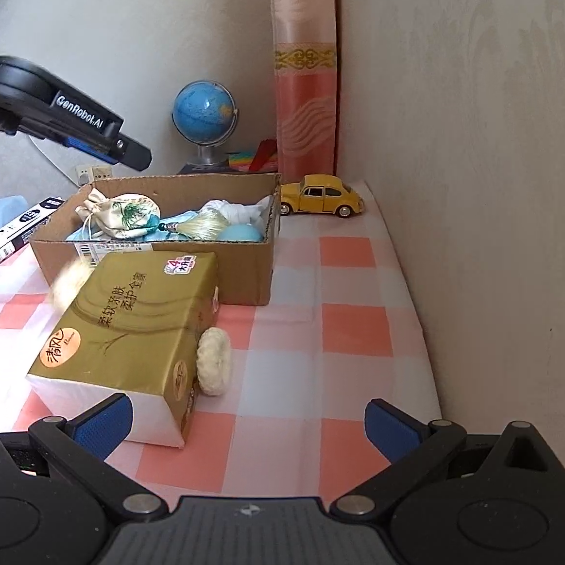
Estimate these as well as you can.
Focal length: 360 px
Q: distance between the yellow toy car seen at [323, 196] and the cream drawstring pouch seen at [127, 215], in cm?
I get 23.0 cm.

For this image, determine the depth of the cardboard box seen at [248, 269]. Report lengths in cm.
It's roughly 28.2 cm from the lens.

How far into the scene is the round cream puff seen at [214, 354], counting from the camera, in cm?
Approximately 22.6 cm.

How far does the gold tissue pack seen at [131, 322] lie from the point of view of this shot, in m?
Approximately 0.212 m.

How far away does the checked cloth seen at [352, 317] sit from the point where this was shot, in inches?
Somewhere near 11.5 in.

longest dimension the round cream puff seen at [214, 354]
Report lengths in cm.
Somewhere around 4.7 cm.

